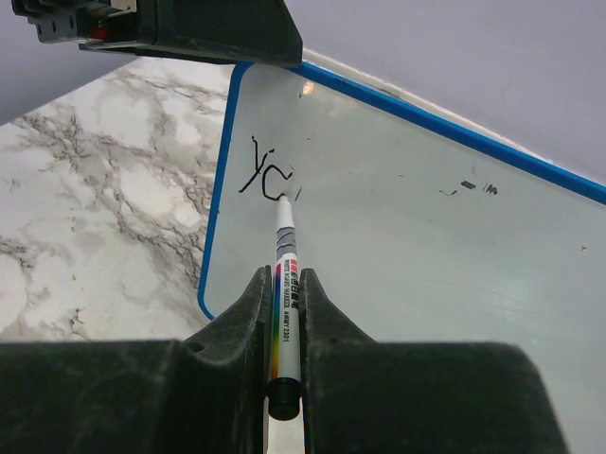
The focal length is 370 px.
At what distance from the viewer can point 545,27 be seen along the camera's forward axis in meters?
0.446

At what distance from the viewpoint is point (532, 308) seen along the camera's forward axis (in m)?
0.190

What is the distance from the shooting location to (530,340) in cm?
19.9

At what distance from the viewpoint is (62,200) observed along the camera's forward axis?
0.369 metres

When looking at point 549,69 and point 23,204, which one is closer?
point 23,204

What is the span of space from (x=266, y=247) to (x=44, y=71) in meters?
0.438

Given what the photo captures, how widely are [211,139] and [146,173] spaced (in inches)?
3.55

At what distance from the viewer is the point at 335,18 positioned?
1.894 ft

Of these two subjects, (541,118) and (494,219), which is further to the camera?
(541,118)

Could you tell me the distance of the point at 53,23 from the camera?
122mm

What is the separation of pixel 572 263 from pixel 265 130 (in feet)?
0.537

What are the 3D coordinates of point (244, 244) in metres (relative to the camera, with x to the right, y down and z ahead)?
(-0.040, 0.010, 0.245)

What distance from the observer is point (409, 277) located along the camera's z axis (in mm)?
210

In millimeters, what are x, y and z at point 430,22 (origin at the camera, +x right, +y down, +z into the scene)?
(173, -288, 510)

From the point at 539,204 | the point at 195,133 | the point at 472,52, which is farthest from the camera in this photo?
the point at 472,52

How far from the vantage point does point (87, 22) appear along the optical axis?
0.112 meters

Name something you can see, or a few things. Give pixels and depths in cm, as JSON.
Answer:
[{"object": "white marker", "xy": [287, 285], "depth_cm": 13.0}]

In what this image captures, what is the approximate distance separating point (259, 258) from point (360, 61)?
0.476m
